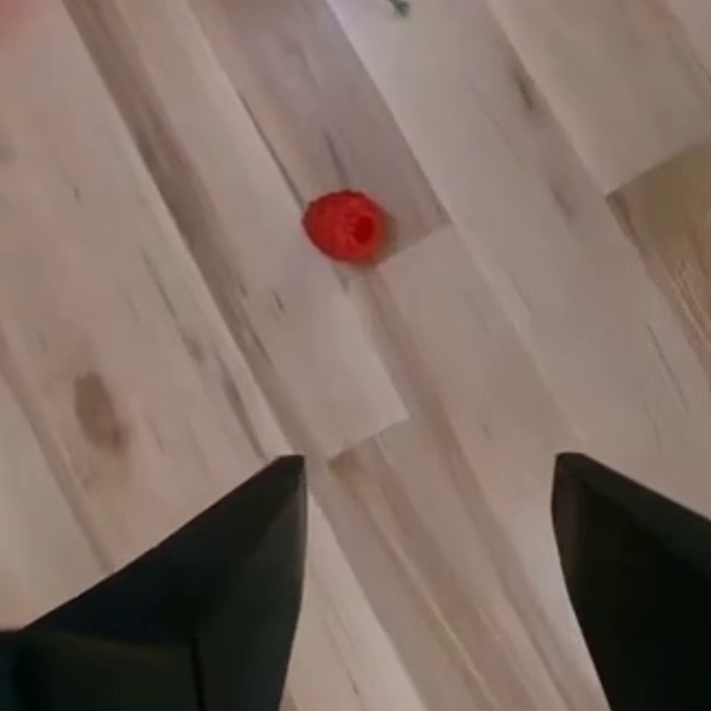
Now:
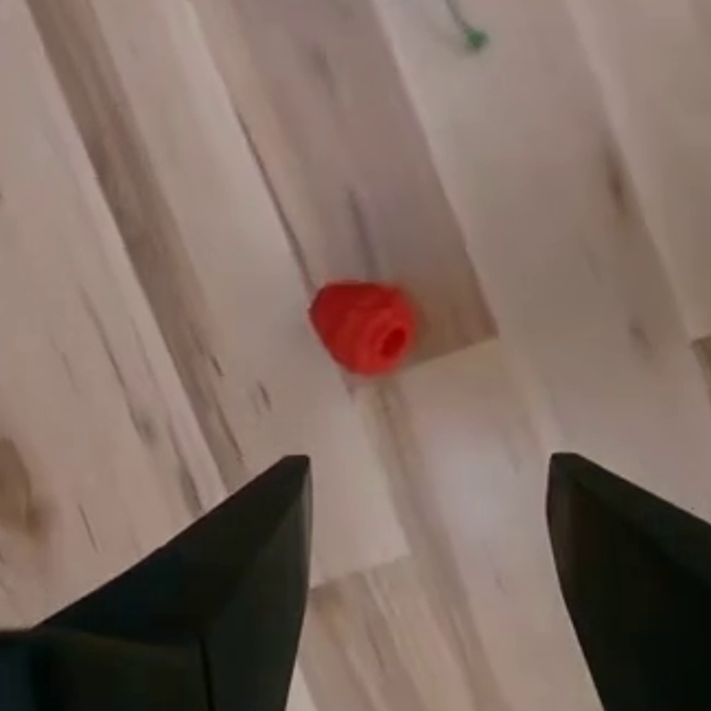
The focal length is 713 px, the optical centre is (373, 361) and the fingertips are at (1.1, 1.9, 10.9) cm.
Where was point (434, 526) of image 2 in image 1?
[426, 390]
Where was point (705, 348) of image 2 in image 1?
[616, 200]
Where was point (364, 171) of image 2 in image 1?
[333, 116]
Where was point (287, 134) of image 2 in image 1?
[276, 103]
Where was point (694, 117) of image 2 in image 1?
[574, 25]
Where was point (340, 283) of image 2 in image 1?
[323, 197]
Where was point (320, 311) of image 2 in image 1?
[311, 222]
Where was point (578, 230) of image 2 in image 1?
[499, 128]
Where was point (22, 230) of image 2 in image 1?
[96, 214]
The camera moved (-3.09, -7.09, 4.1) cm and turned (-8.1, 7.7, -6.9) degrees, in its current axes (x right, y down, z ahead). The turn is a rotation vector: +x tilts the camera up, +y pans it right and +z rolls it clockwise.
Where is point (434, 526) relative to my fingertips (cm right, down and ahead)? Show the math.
Match in image 1: (426, 390)
Lens distortion: small
Corrected for the turn = (426, 390) rotated by (8.1, -7.7, 6.9) degrees = (332, 289)
Shift in y = 289 - 526 = -237 px
Pixels from centre = 289 - 361 = -72 px
Depth = (focal length * move down - pixels from centre * move ahead) / shift = (713 * (-7.09) - (-72) * 4.1) / (-237) = (-5055.17 - (-295.2)) / (-237) = -4759.97 / (-237) = 20.1 cm
Right of the camera = (x - centre x) * depth / focal length = (434 - 373) * 20.1 / 713 = 1.7 cm
Down from the camera = (y - centre y) * depth / focal length = (526 - 361) * 20.1 / 713 = 4.7 cm
Offset = (right, down, depth) - fingertips = (1.7, 4.7, 20.1) - (1.1, 1.9, 10.9) = (0.6, 2.8, 9.2) cm
Between the fingers? no
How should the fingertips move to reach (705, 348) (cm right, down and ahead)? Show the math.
Match in image 1: (616, 200)
Lens distortion: small
Corrected for the turn = (616, 200) rotated by (8.1, -7.7, 6.9) degrees = (544, 124)
Shift in y = 124 - 348 = -224 px
Pixels from centre = 124 - 361 = -237 px
Depth = (focal length * move down - pixels from centre * move ahead) / shift = (713 * (-7.09) - (-237) * 4.1) / (-224) = (-5055.17 - (-971.7)) / (-224) = -4083.47 / (-224) = 18.2 cm
Right of the camera = (x - centre x) * depth / focal length = (705 - 373) * 18.2 / 713 = 8.5 cm
Down from the camera = (y - centre y) * depth / focal length = (348 - 361) * 18.2 / 713 = -0.3 cm
Offset = (right, down, depth) - fingertips = (8.5, -0.3, 18.2) - (1.1, 1.9, 10.9) = (7.4, -2.2, 7.3) cm
Between the fingers? no
